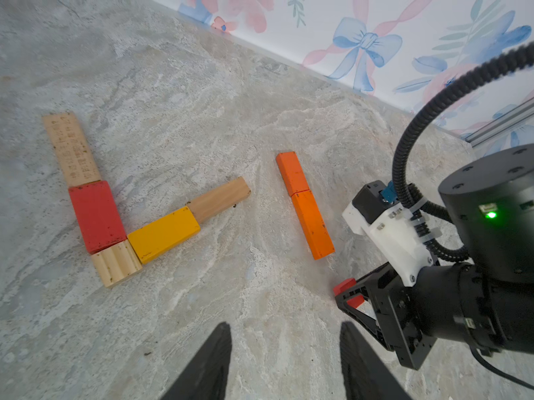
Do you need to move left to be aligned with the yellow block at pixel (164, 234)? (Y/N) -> Y
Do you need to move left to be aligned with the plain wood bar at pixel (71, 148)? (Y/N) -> Y
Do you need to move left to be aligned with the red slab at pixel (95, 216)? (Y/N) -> Y
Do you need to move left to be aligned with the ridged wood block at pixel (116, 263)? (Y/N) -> Y
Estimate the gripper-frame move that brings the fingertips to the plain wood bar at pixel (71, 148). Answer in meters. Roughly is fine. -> left 0.21 m, up 0.04 m, forward 0.15 m
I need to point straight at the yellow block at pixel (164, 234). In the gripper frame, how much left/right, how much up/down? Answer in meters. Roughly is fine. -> left 0.12 m, down 0.04 m
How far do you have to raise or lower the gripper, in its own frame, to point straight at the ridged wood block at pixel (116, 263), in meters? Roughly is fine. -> down 0.05 m
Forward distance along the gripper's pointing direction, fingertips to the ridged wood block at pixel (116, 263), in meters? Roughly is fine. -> about 0.09 m
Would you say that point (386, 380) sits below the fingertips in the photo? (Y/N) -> Y
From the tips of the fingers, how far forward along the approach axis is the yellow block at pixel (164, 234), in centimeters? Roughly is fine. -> about 12 cm
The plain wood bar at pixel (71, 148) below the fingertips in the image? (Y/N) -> N
